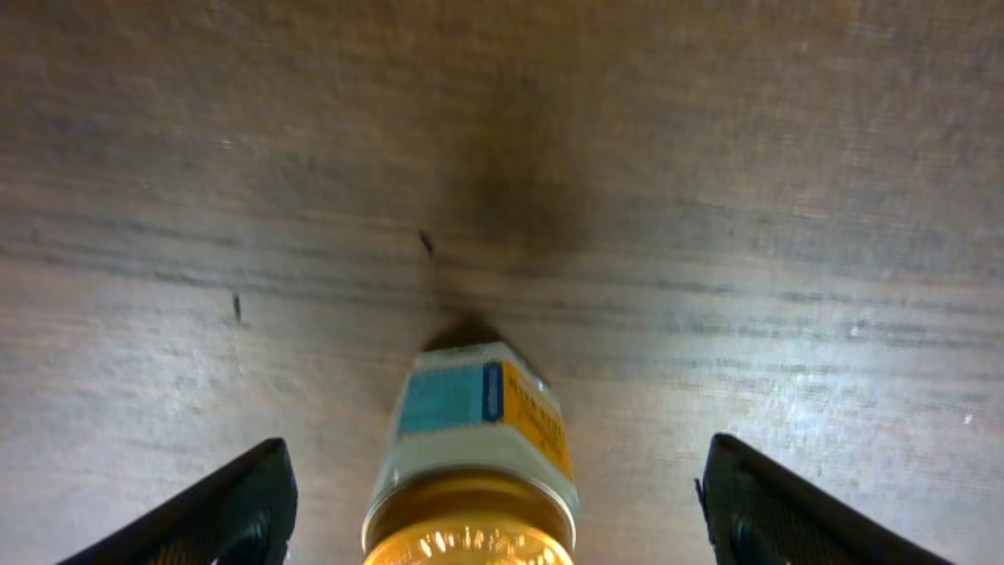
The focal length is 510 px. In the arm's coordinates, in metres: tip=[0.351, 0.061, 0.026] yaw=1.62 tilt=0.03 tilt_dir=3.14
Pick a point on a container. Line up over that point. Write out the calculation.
Container: at (476, 496)
Spot straight below the gripper: (496, 463)
Error right in the picture: about -0.003 m
Error up in the picture: about 0.002 m
Picture right, in the arm's axes = (cos(yaw), sin(yaw)) = (cos(1.62), sin(1.62)) = (-0.049, 0.999)
Picture up, in the arm's axes = (-sin(yaw), cos(yaw)) = (-0.999, -0.049)
Move = error right * picture right + error up * picture up = -0.003 * (-0.049, 0.999) + 0.002 * (-0.999, -0.049) = (-0.002, -0.003) m
Goal = tip + move = (0.351, 0.061) + (-0.002, -0.003) = (0.349, 0.058) m
Length of the move = sqrt((-0.002)^2 + (-0.003)^2) = 0.004 m
Lined up before moving (within 0.02 m)? 0.004 < 0.02, so yes
